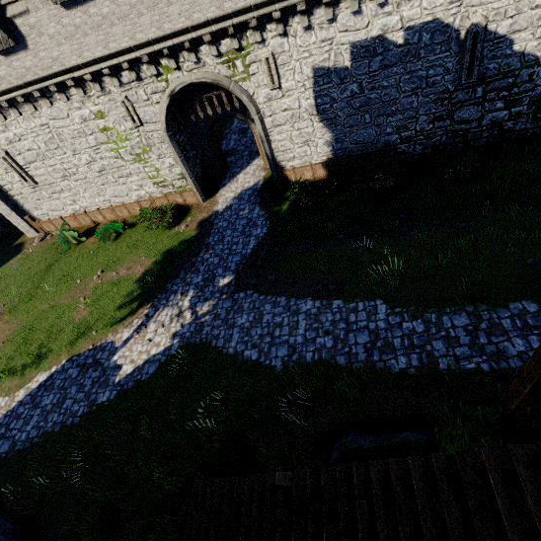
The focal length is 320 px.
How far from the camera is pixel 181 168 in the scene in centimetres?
1834

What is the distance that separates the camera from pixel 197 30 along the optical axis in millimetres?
13097

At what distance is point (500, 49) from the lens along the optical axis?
13.0m

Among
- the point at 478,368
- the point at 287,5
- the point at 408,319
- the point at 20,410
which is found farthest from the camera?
the point at 20,410

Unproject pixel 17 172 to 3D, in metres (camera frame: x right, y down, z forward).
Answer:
(-15.13, -5.88, 19.45)

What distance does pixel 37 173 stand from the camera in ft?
64.0

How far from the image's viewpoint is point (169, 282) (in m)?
16.0

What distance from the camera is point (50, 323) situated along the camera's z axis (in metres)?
16.6

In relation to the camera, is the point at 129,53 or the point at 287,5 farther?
the point at 129,53

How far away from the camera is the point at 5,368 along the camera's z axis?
49.1 ft

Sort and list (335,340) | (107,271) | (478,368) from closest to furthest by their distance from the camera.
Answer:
1. (478,368)
2. (335,340)
3. (107,271)

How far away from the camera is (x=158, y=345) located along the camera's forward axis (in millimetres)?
13614

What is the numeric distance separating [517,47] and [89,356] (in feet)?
74.3

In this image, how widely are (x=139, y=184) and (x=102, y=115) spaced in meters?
4.12

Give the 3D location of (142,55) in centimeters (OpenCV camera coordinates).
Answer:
(-554, -934, 1397)

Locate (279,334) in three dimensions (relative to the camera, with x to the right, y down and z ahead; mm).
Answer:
(361, 2332, 11549)

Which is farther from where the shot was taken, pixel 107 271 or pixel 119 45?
pixel 107 271

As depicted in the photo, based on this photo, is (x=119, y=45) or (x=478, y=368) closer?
(x=478, y=368)

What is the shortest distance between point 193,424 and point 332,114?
1486 cm

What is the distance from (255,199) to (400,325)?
11781 mm

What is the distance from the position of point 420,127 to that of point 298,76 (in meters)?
6.59

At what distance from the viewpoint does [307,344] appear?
35.3 feet

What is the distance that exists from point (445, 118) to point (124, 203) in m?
19.0
